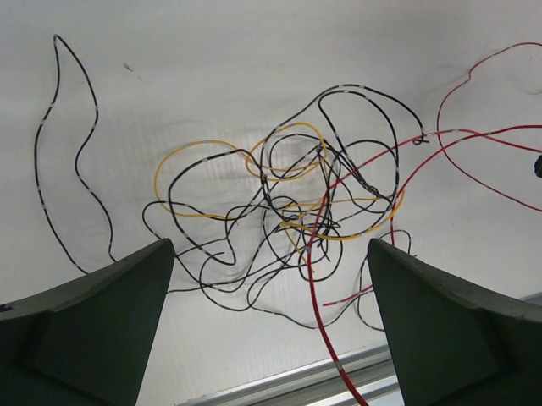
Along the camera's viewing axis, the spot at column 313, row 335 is 305 millimetres out.
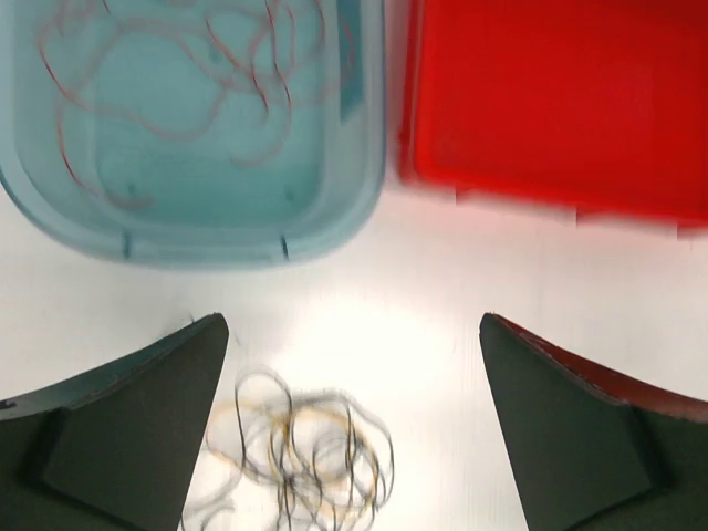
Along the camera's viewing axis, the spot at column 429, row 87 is 348 millimetres out.
